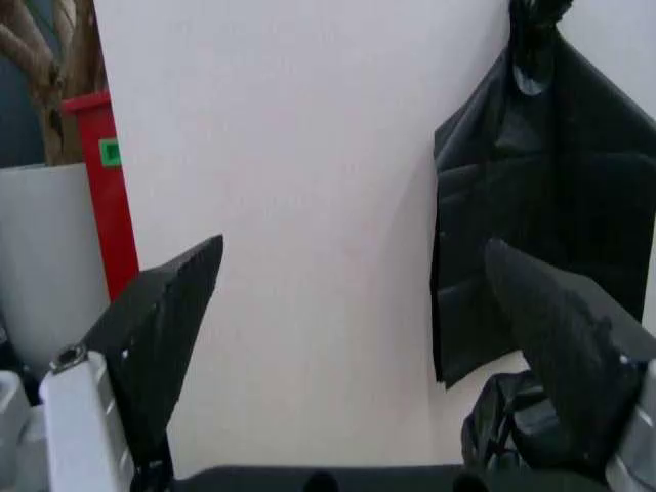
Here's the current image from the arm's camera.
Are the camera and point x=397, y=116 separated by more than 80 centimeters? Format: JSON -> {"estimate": false}
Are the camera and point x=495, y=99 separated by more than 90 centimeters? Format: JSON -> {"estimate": false}
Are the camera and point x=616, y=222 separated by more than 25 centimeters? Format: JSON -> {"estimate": true}
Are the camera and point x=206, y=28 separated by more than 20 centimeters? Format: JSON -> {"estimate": true}
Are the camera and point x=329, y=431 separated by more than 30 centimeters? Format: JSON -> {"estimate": true}
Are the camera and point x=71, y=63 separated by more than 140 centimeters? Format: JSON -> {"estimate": false}
